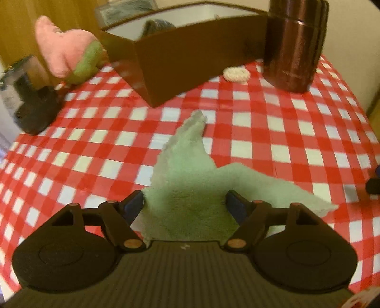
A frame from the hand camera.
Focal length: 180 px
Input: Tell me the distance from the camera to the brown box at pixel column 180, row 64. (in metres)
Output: Roughly 0.249 m.
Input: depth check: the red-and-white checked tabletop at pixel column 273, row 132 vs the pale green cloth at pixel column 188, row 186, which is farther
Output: The red-and-white checked tabletop.
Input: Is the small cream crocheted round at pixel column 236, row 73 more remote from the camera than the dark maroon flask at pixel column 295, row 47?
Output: Yes.
